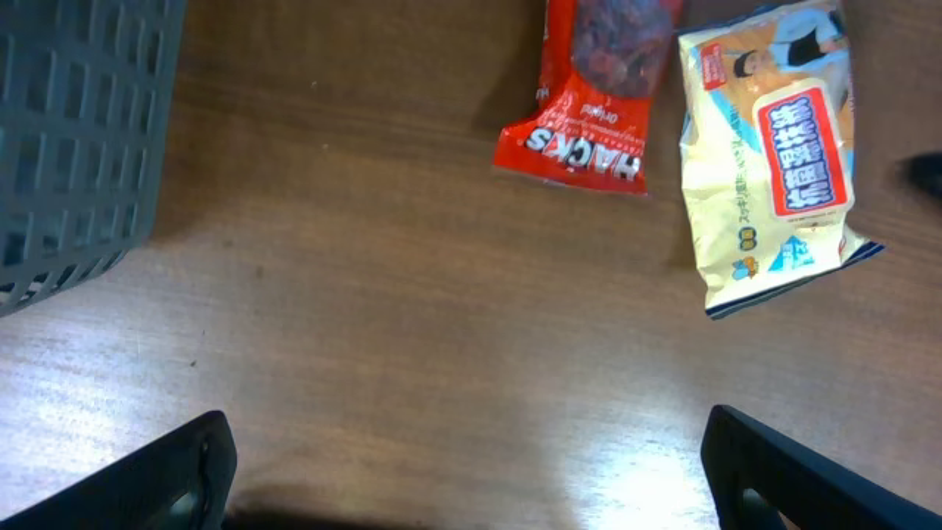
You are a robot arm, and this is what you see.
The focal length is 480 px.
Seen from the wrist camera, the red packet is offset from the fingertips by seven centimetres to the right.
